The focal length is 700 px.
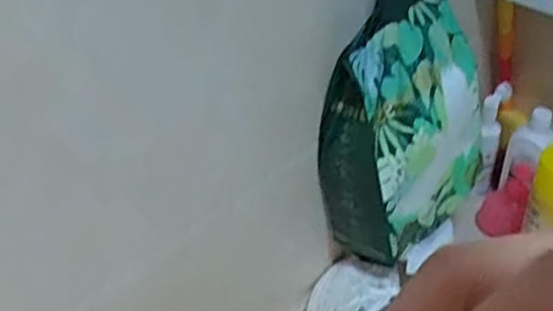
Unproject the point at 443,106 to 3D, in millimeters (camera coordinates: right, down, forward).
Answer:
(191, -55, 791)

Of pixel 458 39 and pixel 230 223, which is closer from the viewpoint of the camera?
pixel 458 39

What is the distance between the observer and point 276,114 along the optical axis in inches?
32.36

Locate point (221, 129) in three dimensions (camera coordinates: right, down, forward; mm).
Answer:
(-65, -31, 835)

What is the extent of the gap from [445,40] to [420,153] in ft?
0.43

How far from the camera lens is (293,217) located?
90.3 cm

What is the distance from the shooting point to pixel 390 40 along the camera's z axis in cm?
74.4

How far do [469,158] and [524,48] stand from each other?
0.655 ft

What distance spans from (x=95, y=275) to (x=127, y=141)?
0.19 meters

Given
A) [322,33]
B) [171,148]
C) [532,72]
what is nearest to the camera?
[322,33]

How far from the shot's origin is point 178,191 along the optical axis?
0.87 metres

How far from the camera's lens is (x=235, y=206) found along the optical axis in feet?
2.91

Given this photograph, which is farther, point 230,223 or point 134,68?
point 230,223

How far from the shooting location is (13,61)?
761 millimetres

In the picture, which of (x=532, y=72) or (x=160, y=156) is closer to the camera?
(x=160, y=156)

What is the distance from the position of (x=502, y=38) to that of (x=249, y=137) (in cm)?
39.4

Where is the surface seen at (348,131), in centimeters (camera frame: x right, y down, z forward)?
(7.8, -2.6, 75.7)

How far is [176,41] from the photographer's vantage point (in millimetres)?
765

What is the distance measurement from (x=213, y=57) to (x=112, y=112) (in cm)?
13.5

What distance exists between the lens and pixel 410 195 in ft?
2.57

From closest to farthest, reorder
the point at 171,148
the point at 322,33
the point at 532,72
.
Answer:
the point at 322,33 → the point at 171,148 → the point at 532,72

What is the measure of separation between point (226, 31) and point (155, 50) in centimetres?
8.3

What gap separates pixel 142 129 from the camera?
0.83m
